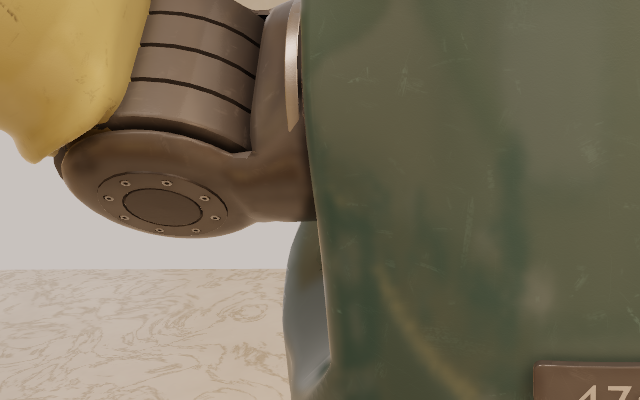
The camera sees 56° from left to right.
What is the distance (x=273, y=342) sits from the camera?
281.7 centimetres

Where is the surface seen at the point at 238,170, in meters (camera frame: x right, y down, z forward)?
(-0.043, -0.016, 0.320)

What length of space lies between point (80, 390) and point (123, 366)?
0.755 feet

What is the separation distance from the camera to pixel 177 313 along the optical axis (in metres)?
3.27

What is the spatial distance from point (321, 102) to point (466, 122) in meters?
0.07

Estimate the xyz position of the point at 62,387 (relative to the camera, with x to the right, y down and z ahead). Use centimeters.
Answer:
(-107.1, 78.0, 250.3)

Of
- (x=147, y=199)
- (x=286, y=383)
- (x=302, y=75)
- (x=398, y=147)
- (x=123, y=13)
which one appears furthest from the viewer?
(x=286, y=383)

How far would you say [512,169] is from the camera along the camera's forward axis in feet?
0.75

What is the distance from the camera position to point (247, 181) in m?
0.32

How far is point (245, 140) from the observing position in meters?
0.32

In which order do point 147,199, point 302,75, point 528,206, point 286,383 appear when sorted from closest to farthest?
1. point 528,206
2. point 302,75
3. point 147,199
4. point 286,383

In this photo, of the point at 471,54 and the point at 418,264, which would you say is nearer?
the point at 471,54

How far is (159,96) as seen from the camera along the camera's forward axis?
1.010 feet

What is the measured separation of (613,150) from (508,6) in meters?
0.07

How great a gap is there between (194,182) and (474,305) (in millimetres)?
162

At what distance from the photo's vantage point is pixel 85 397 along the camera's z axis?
240.7 cm

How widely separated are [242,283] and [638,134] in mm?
3582

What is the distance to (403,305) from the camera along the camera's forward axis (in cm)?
26.1

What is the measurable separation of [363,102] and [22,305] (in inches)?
149.86

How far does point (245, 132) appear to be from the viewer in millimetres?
324

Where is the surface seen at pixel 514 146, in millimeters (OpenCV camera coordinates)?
(74, -20, 227)

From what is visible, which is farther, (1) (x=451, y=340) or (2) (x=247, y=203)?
(2) (x=247, y=203)

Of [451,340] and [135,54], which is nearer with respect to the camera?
[451,340]
